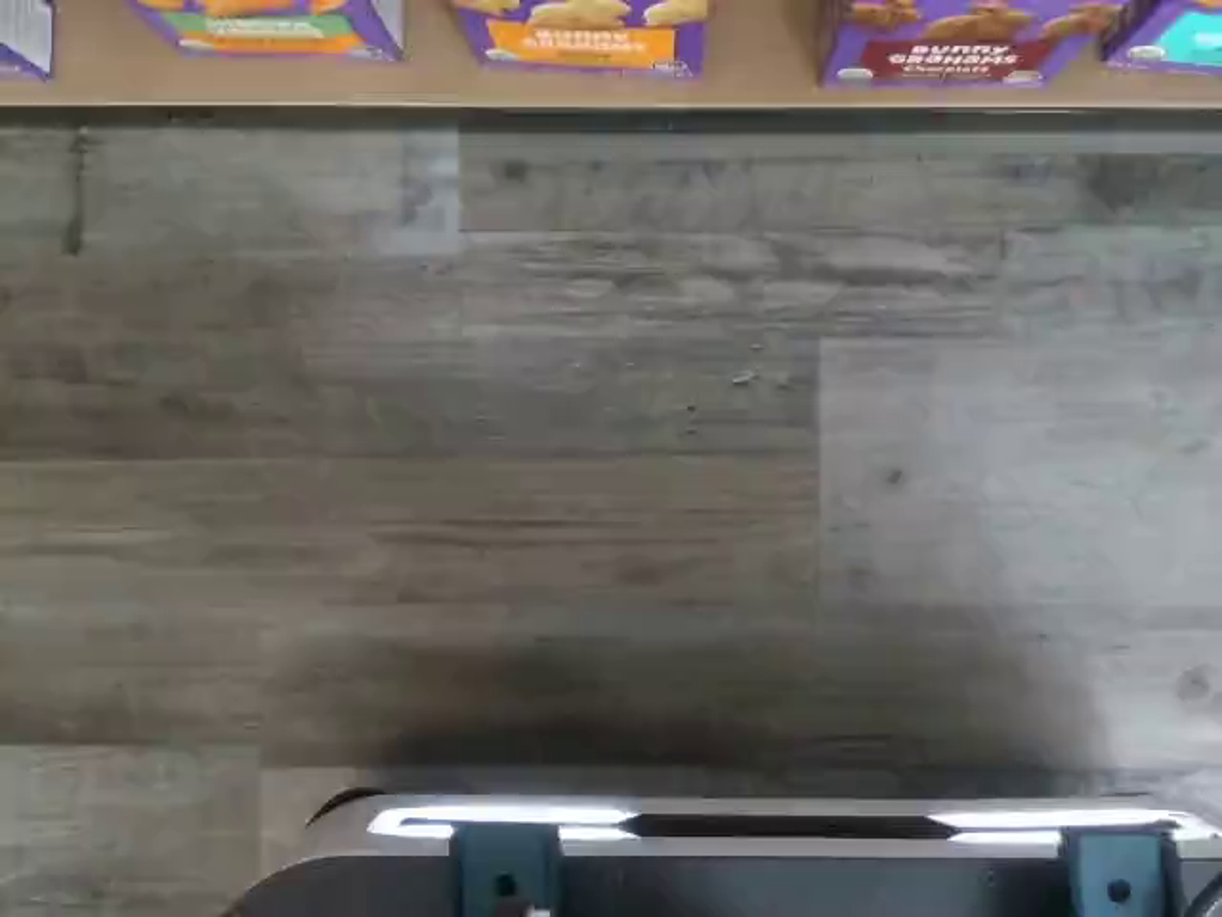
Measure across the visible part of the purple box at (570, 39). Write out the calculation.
Actual span ~ 13.7 cm
Opposite edges: (468, 39), (703, 39)
Span in pixels = 703 - 468 = 235 px
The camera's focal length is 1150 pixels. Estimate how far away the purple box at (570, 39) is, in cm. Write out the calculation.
Depth = focal length * actual span / span in pixels = 1150 * 13.7 / 235 = 67.0 cm
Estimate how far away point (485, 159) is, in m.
0.797
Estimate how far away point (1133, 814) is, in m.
0.518
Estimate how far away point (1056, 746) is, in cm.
79.0
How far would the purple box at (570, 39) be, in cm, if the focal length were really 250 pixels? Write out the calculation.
Depth = focal length * actual span / span in pixels = 250 * 13.7 / 235 = 14.6 cm
